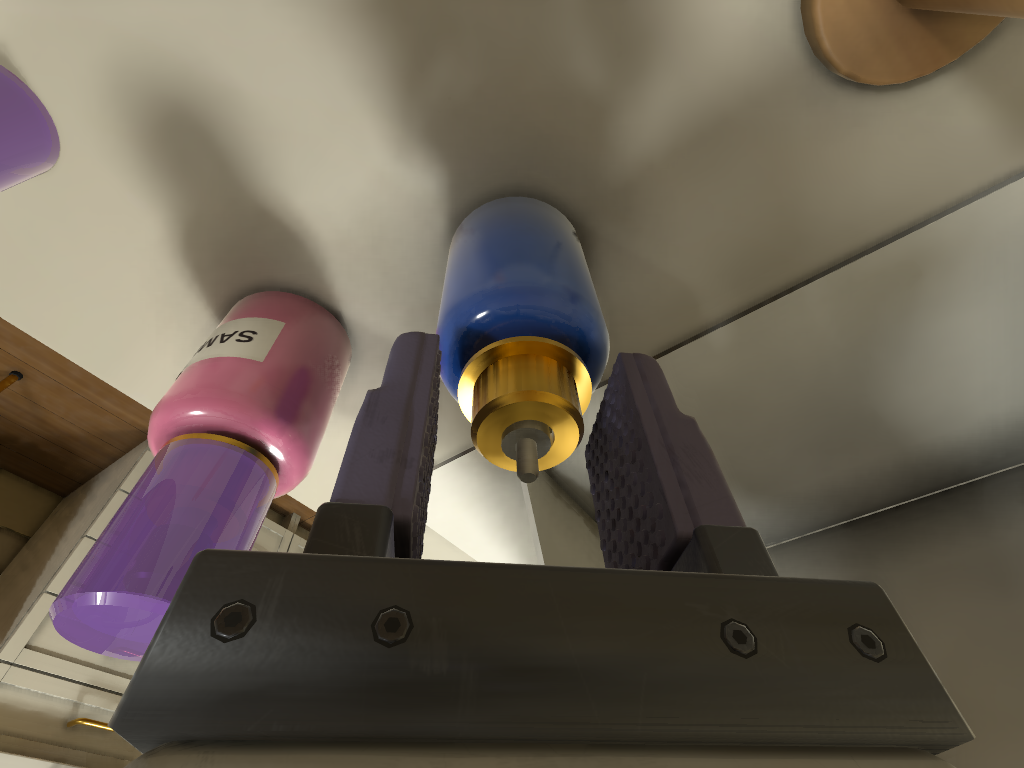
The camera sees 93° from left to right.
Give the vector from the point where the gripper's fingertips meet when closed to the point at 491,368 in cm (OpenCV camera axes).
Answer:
(-0.7, -0.8, -0.7)

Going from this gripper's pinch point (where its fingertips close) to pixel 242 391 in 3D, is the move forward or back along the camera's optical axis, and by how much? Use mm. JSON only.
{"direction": "forward", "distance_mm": 22}

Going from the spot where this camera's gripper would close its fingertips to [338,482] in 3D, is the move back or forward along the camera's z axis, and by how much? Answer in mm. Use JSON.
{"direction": "back", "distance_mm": 51}

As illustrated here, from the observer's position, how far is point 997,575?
226 mm

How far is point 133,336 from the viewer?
211 mm

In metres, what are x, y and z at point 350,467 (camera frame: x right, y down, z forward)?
(-0.027, 0.014, 0.082)

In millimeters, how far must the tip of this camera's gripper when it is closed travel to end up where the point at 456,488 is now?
161

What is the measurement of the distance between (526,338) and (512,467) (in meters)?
0.033

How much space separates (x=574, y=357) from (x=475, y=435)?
0.104ft

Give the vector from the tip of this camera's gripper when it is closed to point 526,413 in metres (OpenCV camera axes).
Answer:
(0.001, 0.003, -0.017)

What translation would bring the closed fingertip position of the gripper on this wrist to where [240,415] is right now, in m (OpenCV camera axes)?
(-0.085, 0.006, 0.019)

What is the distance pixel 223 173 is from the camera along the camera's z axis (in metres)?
0.169

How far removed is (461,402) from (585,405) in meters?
0.034

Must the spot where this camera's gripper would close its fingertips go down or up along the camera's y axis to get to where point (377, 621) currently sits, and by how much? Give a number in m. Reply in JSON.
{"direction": "down", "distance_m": 0.024}

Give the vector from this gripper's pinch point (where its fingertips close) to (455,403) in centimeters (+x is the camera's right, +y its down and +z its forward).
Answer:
(-3.0, 0.5, 11.0)

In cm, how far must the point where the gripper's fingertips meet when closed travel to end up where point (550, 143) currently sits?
9.3

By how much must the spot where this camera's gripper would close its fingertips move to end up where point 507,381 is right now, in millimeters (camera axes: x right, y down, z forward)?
(-3, -5, -14)

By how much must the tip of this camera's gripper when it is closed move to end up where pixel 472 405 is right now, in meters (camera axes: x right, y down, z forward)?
(-0.012, 0.001, -0.004)

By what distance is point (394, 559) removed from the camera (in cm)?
6.4

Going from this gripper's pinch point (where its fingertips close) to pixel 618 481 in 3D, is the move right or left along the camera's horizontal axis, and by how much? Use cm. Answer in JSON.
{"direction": "right", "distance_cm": 2.2}
